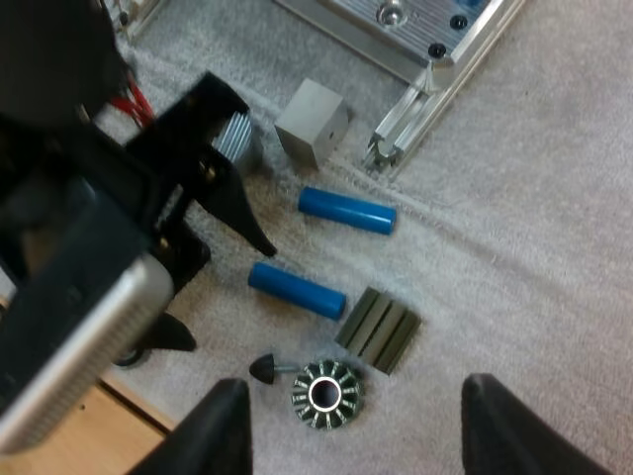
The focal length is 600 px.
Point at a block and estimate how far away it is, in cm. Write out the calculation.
Position in the image: (313, 124)
Edge pixels: (291, 156), (334, 92)
Size in pixels = √((334 - 291)² + (156 - 92)²) = 77 px
Physical size ≈ 5.4 cm
Distance = focal length × physical size / size in pixels = 600 × 5.4 / 77 = 42.1 cm
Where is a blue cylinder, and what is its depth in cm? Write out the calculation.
Position in the image: (289, 287)
Edge pixels: (250, 273), (343, 308)
Size in pixels = √((343 - 250)² + (308 - 273)²) = 99 px
Physical size ≈ 6.6 cm
Distance = focal length × physical size / size in pixels = 600 × 6.6 / 99 = 40.0 cm
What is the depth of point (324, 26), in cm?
41.3
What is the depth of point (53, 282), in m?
0.194
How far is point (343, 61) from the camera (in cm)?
43.4
